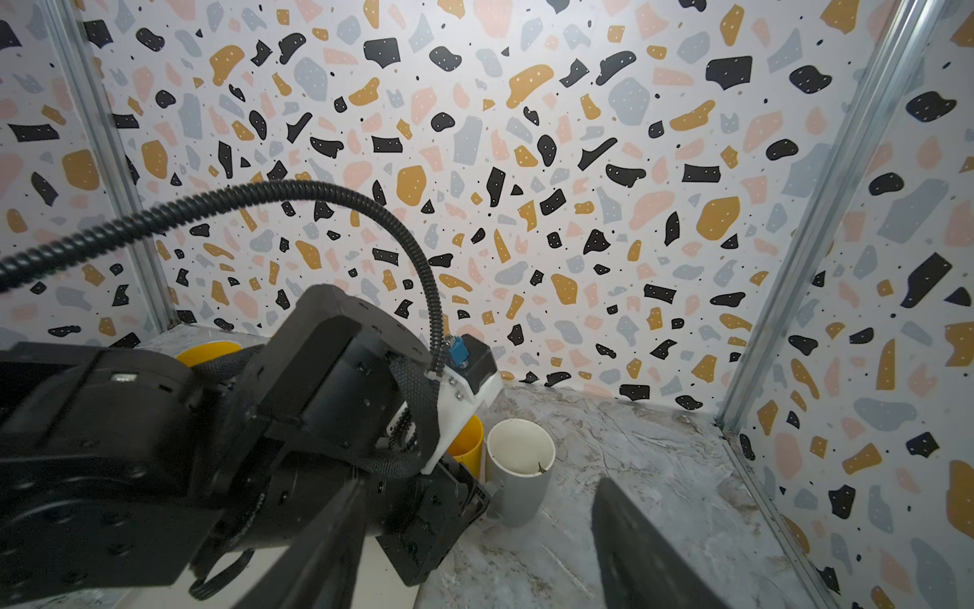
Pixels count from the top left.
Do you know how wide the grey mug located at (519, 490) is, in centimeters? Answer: 7.2 cm
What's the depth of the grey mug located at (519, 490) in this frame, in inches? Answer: 14.7 in
